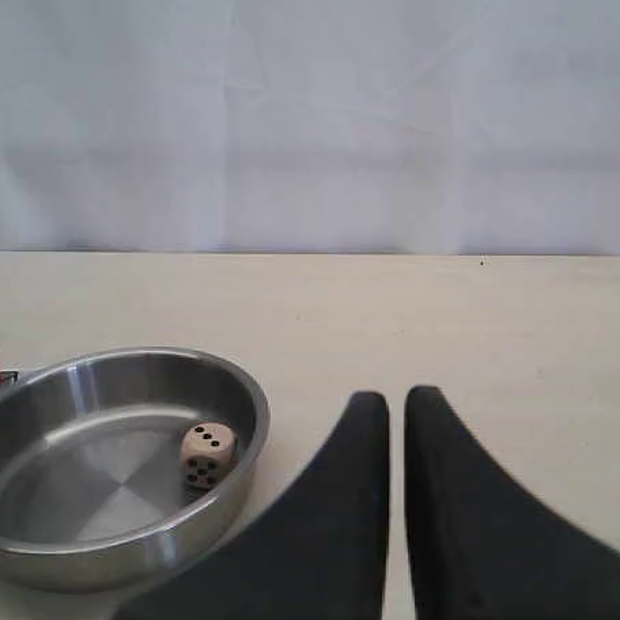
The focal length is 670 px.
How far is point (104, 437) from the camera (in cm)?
45.0
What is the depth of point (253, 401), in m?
0.421
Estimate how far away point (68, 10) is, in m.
0.616
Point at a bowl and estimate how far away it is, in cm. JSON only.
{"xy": [61, 479], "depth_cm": 41.3}
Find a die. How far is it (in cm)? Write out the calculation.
Location: (210, 443)
Edge pixels: (181, 455), (231, 455)
Apparent span = 231 − 181 = 50 px
Actual span ≈ 2.9 cm
Distance = focal length × actual span / apparent span = 670 × 2.9 / 50 = 38.9 cm
